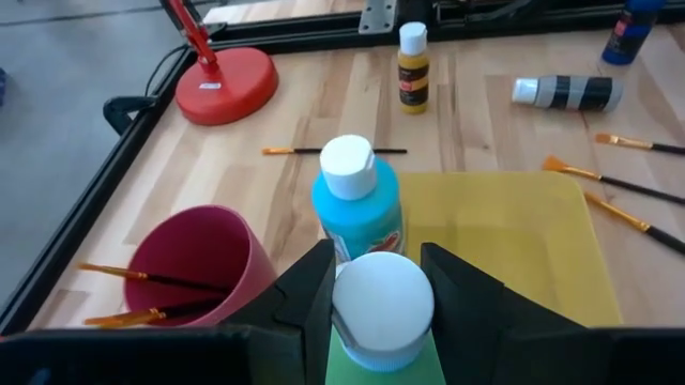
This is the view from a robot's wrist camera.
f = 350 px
Question: Which side should I shove the magenta plastic cup from, left or right, so it slides out of the frame across the more distant side edge?
Answer: Left

Question: Which direction of camera yaw, left or right, would bring the magenta plastic cup closer to the middle of the image?
Answer: Left

Question: If a sensor reports each object's distance from the lens in meters, which reading would be lower, the white cap at (382,310) or the magenta plastic cup?
Answer: The white cap

Question: Suppose a laser rangefinder on the camera measures both. Which reflection returns sooner, the white cap at (382,310) or the magenta plastic cup?
Answer: The white cap

